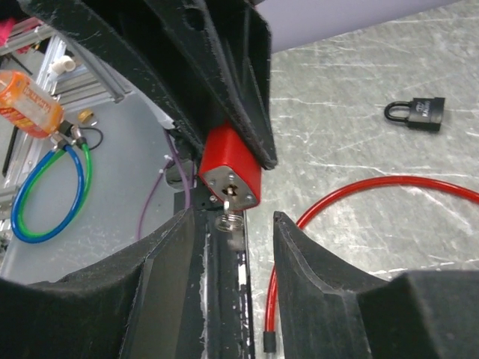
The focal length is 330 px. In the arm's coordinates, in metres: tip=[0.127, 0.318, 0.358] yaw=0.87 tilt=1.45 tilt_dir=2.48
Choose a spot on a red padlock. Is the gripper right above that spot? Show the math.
Red padlock: pixel (230, 172)
Going straight down, the gripper lands at: (231, 218)
Offset right in the picture ≈ 0.005 m
Offset up in the picture ≈ 0.014 m
Picture right, in the arm's axes = (cos(yaw), sin(yaw)) = (cos(0.87), sin(0.87)) = (0.645, 0.764)
Picture up, in the arm's axes = (-sin(yaw), cos(yaw)) = (-0.764, 0.645)
Move = offset right · picture right + offset up · picture up = 0.005 · (0.645, 0.764) + 0.014 · (-0.764, 0.645) = (-0.007, 0.013) m
New position = tip + move = (0.127, 0.318) + (-0.007, 0.013) = (0.120, 0.331) m
Distance to move = √((-0.007)² + 0.013²) = 0.015 m
Lined up (within 0.02 m)? 0.015 < 0.02, so yes
